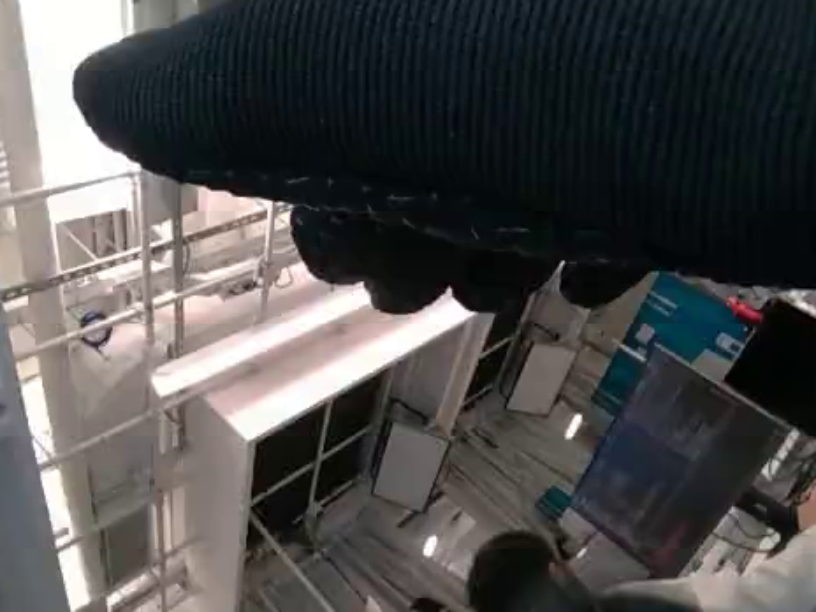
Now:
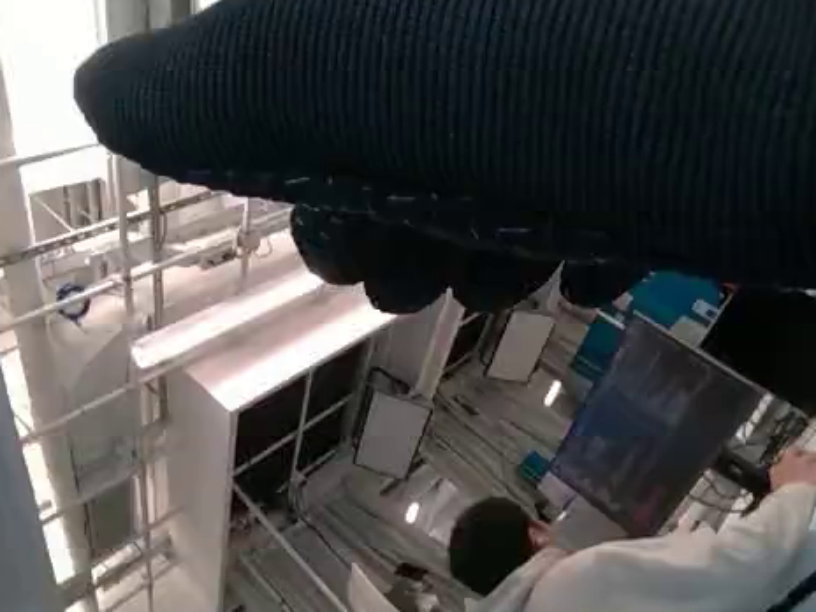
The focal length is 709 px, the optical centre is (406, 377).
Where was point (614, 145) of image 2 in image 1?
on the gripper
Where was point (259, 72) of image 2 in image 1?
on the gripper
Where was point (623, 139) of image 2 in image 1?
on the gripper
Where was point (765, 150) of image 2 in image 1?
on the gripper
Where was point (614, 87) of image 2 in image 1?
on the gripper
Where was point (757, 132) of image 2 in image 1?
on the gripper
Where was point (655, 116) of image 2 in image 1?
on the gripper
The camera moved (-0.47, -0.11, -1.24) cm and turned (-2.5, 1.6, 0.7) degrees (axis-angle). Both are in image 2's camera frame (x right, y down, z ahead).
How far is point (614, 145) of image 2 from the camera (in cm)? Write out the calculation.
Same point in image 1: it moves with the camera, so can't triangulate
Depth by eye ≈ 5.9 cm
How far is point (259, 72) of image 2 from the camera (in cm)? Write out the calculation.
Same point in image 1: it moves with the camera, so can't triangulate
Depth by eye ≈ 7.2 cm
